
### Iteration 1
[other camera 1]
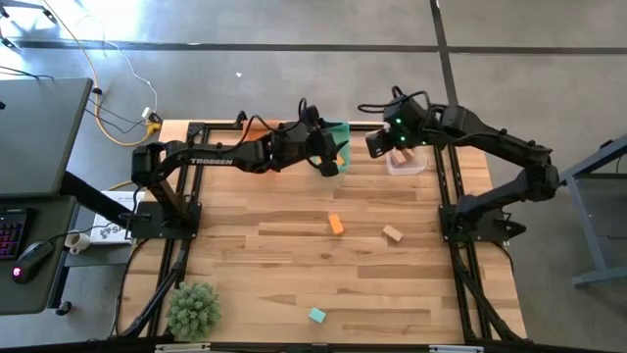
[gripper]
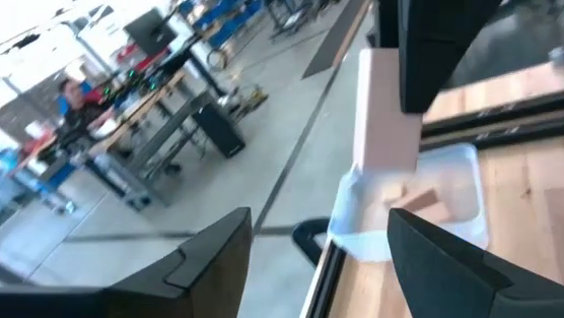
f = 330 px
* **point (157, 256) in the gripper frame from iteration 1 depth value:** 2.92 metres

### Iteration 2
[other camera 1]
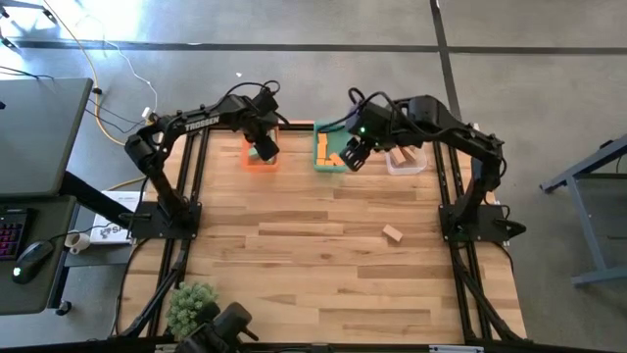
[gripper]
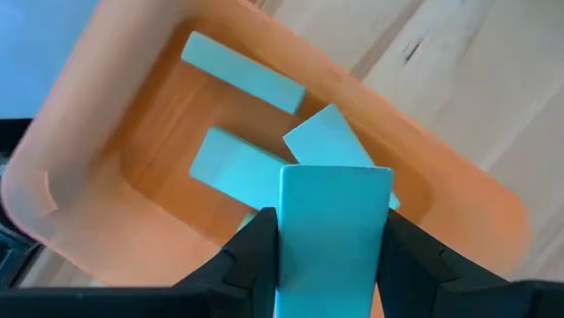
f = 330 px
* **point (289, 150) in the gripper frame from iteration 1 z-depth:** 2.97 metres
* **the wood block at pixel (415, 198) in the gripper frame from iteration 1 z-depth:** 0.44 metres
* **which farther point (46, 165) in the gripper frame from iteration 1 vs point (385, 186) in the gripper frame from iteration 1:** Point (46, 165) in the gripper frame from iteration 1
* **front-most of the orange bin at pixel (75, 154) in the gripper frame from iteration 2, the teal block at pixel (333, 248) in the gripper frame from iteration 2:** The teal block
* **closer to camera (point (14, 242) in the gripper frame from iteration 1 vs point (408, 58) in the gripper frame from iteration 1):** Point (408, 58) in the gripper frame from iteration 1
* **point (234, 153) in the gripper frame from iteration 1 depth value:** 3.66 metres
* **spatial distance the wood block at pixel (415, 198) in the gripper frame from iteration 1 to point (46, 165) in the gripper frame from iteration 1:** 5.00 metres
